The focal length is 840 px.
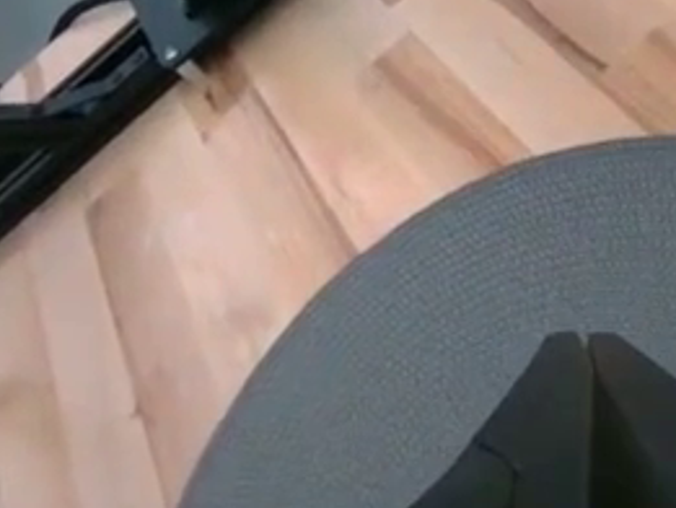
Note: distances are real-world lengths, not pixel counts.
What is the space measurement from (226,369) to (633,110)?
228mm

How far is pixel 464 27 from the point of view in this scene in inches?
17.62

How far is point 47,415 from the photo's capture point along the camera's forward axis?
19.35 inches

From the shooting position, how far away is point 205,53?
1.910ft

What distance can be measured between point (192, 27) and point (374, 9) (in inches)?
5.06

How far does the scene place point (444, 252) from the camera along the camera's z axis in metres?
0.38

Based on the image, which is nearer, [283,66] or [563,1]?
[563,1]

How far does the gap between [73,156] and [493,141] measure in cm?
32.1

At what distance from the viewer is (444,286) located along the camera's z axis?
1.204 feet

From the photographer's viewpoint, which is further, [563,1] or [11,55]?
[11,55]

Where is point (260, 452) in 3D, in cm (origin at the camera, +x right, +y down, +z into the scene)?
(-3.1, 8.7, 38.6)

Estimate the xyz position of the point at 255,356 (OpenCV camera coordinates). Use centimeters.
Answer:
(-3.7, 4.8, 41.9)

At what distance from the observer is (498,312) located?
0.34 meters

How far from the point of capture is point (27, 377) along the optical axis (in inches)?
20.58

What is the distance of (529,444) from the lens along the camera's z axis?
0.235ft

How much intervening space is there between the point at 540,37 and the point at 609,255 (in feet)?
0.46

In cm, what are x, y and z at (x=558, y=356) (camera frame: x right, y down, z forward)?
(2.6, 1.2, 9.5)

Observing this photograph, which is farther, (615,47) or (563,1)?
(563,1)

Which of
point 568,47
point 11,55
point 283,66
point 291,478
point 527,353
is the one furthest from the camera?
point 11,55

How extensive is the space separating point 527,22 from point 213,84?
22.6cm

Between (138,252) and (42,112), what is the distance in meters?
0.14

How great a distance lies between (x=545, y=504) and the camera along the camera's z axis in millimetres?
62

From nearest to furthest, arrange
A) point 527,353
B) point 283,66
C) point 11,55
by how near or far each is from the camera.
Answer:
point 527,353
point 283,66
point 11,55
